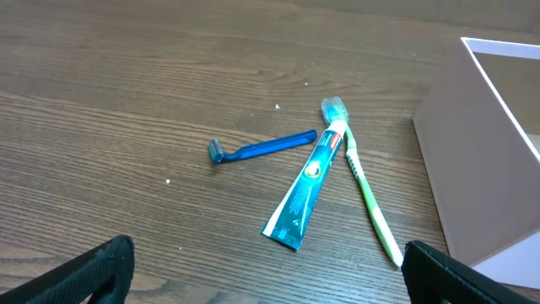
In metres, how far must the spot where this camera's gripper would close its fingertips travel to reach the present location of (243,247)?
0.133

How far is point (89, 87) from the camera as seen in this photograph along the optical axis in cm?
34.1

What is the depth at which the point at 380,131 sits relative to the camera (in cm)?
31.5

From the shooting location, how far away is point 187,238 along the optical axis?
0.727 ft

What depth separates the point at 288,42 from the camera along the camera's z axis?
43.9cm

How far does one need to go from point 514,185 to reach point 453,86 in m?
0.114

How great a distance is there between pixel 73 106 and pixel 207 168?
0.187m

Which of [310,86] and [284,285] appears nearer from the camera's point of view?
[284,285]

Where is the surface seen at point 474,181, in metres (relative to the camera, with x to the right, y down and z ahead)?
(0.149, 0.021, 0.199)

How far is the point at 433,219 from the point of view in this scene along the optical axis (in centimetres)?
24.5

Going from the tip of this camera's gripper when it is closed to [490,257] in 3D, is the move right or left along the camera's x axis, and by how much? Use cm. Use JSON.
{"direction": "right", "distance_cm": 14.2}

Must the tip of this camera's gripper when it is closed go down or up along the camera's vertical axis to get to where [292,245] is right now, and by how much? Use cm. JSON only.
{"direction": "down", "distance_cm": 3.9}

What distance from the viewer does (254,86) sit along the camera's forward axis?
359mm

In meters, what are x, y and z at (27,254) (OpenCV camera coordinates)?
(-0.186, 0.077, 0.207)

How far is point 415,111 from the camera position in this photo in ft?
1.122

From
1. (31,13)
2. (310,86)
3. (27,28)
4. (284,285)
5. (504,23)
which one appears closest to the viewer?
(284,285)

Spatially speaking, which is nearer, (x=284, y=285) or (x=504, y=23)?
(x=284, y=285)

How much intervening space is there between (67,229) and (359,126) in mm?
301

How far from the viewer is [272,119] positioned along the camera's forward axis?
0.319 metres

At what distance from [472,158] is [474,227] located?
0.169 feet

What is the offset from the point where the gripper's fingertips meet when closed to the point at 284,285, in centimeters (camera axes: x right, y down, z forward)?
(1.1, 6.4, 10.7)

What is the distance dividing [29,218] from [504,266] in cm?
35.9

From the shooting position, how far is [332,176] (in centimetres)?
26.9

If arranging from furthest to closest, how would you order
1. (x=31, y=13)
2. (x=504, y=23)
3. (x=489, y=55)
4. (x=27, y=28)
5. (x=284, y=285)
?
(x=504, y=23) > (x=31, y=13) > (x=27, y=28) > (x=489, y=55) > (x=284, y=285)

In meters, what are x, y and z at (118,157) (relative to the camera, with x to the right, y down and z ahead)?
(-0.152, 0.004, 0.271)

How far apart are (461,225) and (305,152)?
0.484 feet

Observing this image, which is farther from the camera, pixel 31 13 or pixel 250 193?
pixel 31 13
